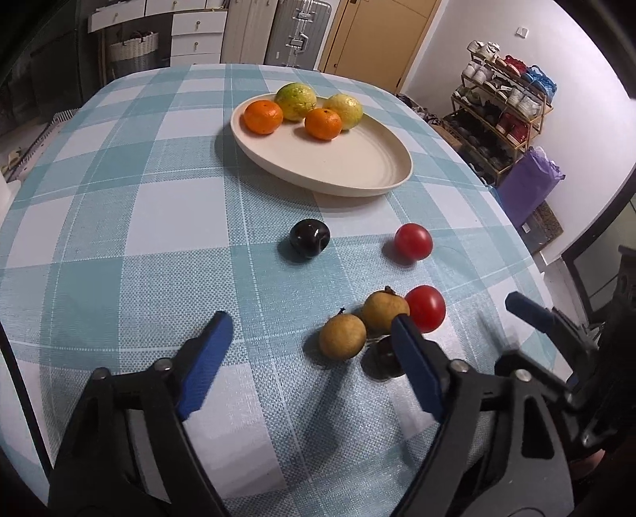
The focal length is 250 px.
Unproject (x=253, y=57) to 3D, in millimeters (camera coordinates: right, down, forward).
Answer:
(-400, -1324, 1261)

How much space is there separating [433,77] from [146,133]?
2.75m

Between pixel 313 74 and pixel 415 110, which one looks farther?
pixel 415 110

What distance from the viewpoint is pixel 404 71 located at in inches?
79.76

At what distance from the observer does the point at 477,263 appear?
0.788ft

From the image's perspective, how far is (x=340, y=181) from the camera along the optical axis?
0.788ft

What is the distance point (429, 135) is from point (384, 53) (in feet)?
7.57

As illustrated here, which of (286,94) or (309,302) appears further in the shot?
(286,94)

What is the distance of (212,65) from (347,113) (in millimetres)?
409

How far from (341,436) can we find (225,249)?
0.485 ft

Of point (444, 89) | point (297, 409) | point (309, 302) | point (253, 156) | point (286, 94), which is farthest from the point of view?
point (444, 89)

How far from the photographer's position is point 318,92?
0.41 m

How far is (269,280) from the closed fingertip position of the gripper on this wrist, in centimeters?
4.6

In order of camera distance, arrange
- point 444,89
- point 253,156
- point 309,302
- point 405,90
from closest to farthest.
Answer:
1. point 309,302
2. point 253,156
3. point 444,89
4. point 405,90

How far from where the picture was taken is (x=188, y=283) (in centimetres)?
14.6

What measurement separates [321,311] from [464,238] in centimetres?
21.4

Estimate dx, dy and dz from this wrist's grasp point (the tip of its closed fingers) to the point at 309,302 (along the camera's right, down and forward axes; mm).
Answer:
(-2, 1, 32)

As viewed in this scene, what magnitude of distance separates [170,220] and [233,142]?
4.95 inches

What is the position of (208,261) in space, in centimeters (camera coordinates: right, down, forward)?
(-7.2, 0.9, 16.0)

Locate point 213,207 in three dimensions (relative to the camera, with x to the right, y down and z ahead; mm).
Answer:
(-81, -35, 188)

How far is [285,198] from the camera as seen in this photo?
21.4cm

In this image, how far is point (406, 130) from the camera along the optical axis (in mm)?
412

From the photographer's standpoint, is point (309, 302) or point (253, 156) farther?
point (253, 156)

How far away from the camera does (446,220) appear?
0.875 ft

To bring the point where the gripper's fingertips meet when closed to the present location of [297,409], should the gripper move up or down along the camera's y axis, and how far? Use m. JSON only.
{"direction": "down", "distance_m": 0.058}

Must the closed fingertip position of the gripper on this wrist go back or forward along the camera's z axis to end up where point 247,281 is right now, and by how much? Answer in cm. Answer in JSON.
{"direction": "forward", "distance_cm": 2.9}

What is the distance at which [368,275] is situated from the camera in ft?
0.62
